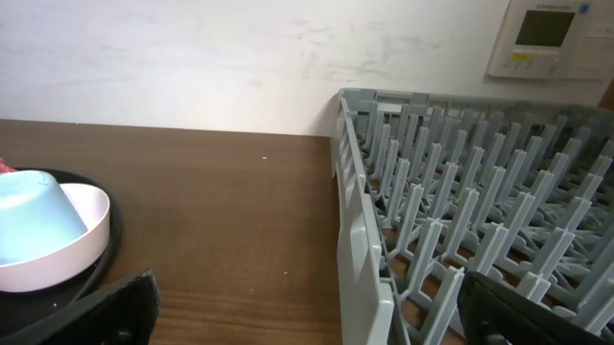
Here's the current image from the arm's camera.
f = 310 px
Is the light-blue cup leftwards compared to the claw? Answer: Yes
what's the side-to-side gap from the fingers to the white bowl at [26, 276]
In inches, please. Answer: Left by 9.2 in
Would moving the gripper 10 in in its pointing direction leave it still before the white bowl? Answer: No
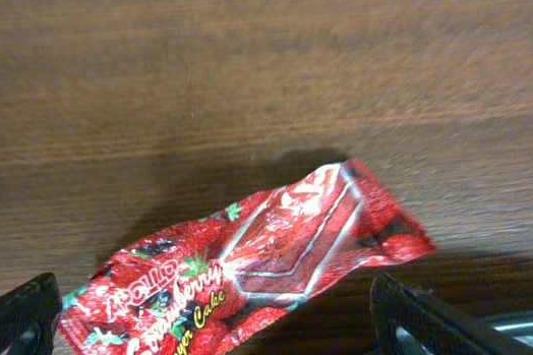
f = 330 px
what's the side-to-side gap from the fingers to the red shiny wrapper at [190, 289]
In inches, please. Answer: Left by 0.4 in
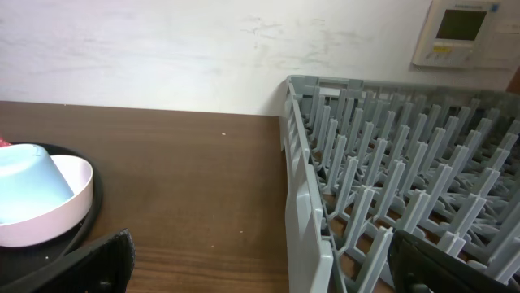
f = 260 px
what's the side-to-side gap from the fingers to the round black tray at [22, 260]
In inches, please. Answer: Left by 9.4 in
